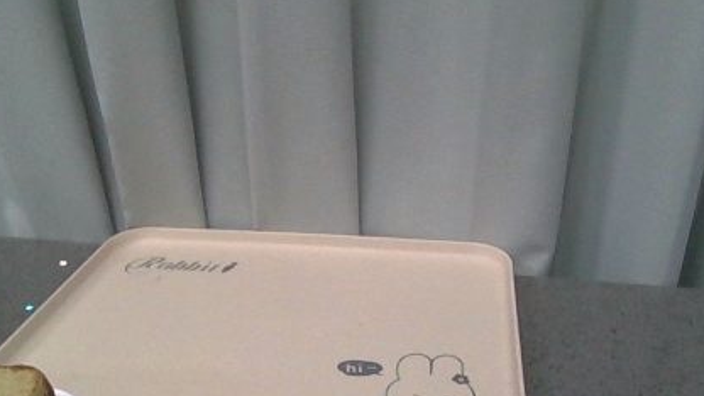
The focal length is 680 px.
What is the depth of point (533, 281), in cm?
58.2
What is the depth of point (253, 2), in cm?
50.9
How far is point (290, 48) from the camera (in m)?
0.53
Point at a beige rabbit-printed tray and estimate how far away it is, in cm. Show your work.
Location: (361, 339)
Endpoints: (29, 317), (518, 349)
Size in the image = sqrt((518 - 29)^2 + (349 - 317)^2) = 490 px
True size: about 37.6 cm
Depth = focal length * true size / size in the image = 680 * 37.6 / 490 = 52.2 cm
